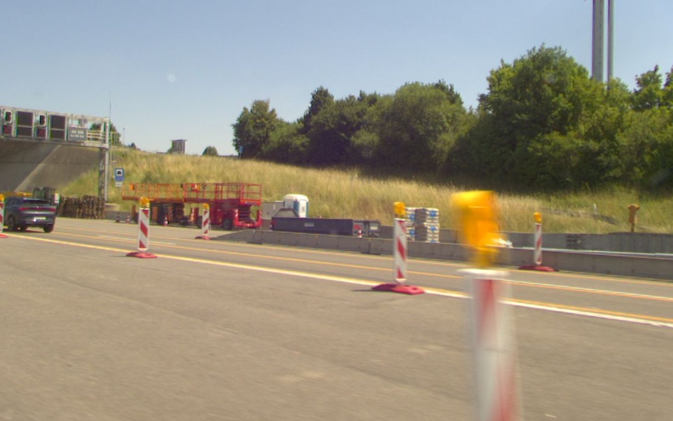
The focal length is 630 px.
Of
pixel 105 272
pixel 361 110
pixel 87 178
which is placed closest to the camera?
pixel 105 272

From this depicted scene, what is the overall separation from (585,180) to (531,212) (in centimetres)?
1283

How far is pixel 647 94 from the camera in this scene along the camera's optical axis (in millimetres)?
50614

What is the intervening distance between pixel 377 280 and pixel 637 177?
1451 inches

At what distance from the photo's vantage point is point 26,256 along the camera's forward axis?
51.7 feet

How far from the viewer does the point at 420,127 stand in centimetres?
6286

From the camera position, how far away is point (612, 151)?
45782mm

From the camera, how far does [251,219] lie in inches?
1627

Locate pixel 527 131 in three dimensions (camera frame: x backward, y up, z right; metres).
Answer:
(-50.23, 6.03, 15.03)

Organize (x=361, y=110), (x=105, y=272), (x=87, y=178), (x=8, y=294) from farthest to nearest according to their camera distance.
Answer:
(x=361, y=110) → (x=87, y=178) → (x=105, y=272) → (x=8, y=294)

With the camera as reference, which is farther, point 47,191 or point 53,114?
point 47,191

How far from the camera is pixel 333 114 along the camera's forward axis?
76.8 meters

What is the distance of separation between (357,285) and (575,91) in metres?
42.5

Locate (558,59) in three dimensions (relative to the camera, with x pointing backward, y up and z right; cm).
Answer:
(-5100, 1169, 1779)

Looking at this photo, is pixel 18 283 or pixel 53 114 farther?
pixel 53 114

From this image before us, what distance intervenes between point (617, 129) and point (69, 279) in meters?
43.7

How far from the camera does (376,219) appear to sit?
39.7m

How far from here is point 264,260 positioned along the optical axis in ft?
57.7

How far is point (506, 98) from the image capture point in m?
52.2

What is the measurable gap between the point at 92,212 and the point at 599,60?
53.1 meters

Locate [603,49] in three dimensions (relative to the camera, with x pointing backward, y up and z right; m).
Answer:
(-67.17, 16.45, 28.27)

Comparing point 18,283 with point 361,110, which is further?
point 361,110

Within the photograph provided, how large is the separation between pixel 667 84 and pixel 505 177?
14.9 meters
